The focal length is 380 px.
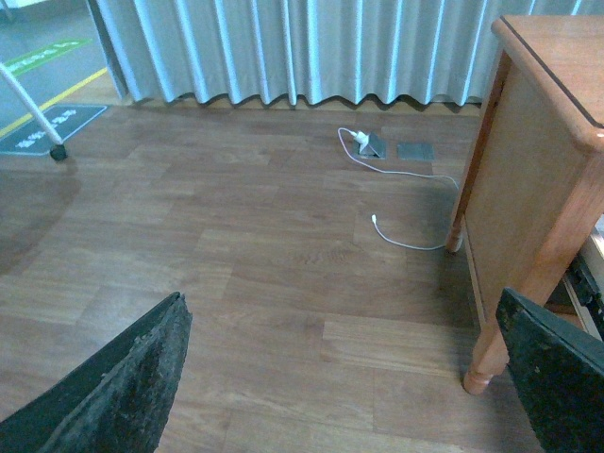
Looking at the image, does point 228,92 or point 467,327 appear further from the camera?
point 228,92

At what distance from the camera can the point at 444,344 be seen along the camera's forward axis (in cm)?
75.5

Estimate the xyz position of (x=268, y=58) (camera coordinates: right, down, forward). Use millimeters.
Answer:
(-139, -717, 1555)

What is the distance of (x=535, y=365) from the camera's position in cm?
8.3

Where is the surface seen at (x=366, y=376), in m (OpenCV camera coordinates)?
(0.123, 0.274, 0.712)

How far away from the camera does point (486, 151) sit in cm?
70.9

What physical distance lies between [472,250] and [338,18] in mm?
1111

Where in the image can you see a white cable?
(401, 244)

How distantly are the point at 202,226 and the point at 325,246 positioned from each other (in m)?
0.358

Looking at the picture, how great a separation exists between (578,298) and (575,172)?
0.474ft

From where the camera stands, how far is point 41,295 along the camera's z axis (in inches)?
35.76

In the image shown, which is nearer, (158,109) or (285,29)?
(285,29)

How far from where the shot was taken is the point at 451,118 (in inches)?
60.52

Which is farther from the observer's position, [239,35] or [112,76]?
[112,76]

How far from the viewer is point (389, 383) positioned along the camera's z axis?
698mm

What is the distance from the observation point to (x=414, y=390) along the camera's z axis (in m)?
0.686

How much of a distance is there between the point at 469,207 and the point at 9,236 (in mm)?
1238

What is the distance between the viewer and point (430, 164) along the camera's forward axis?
4.179 ft
